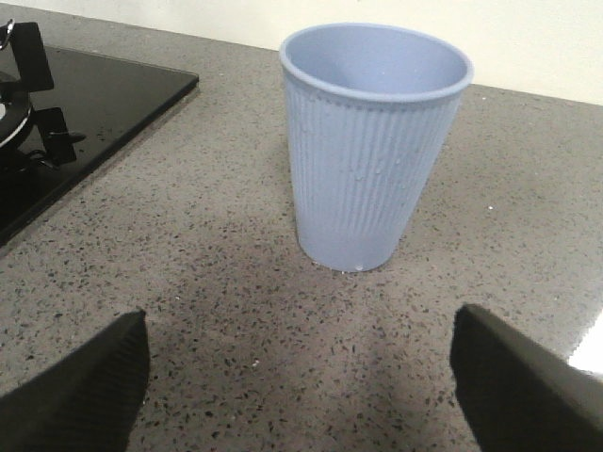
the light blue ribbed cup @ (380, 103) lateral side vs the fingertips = right
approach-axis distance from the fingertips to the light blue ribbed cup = 7 cm
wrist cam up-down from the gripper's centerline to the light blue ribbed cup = up by 5 cm
